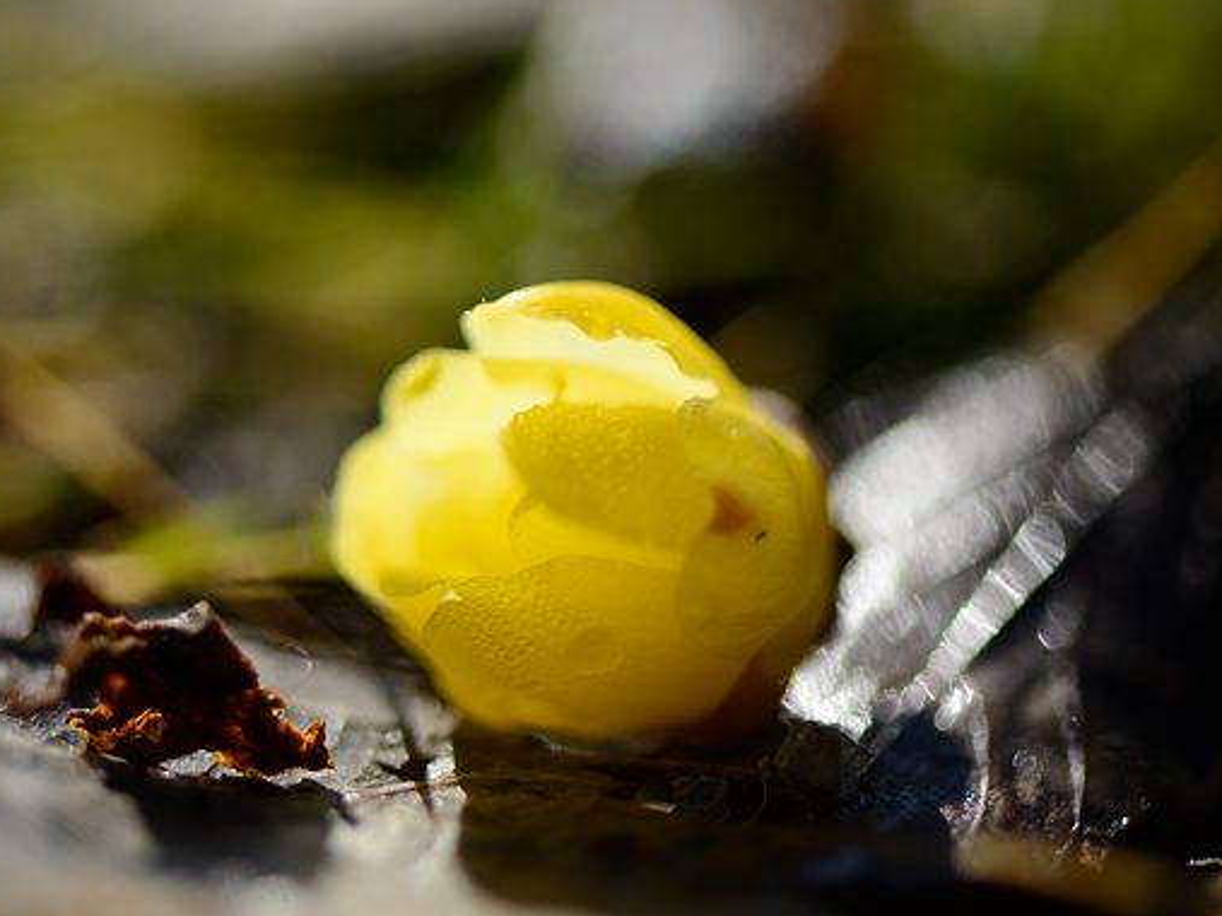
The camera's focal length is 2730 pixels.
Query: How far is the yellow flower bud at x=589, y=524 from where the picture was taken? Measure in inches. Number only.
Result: 3.4
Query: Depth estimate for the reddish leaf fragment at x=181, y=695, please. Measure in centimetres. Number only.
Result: 8.4
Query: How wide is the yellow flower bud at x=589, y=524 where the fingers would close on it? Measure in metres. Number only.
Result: 0.014
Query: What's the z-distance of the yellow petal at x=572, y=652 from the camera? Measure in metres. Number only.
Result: 0.086
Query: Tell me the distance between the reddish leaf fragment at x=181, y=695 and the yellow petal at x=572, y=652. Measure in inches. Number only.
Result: 0.5
